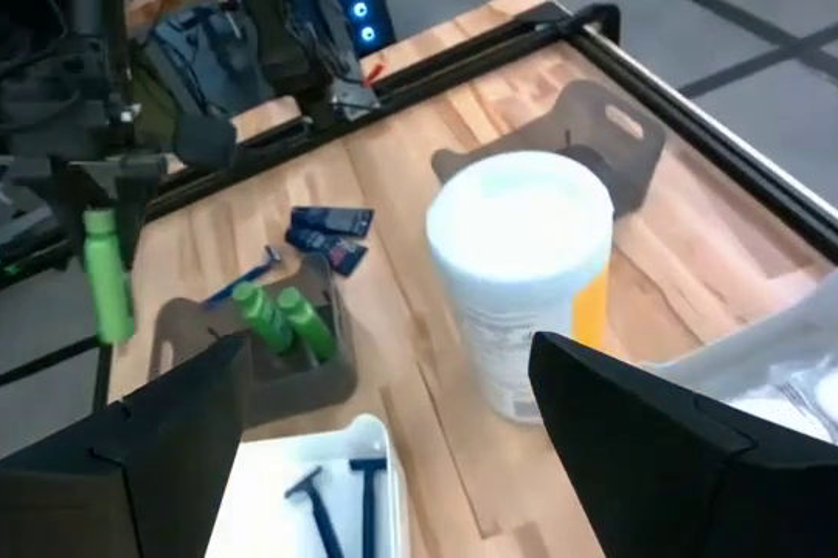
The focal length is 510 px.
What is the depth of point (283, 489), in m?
0.46
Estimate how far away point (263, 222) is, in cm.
70.2
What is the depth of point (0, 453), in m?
1.77
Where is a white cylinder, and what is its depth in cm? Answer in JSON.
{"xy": [523, 279], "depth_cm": 27.0}
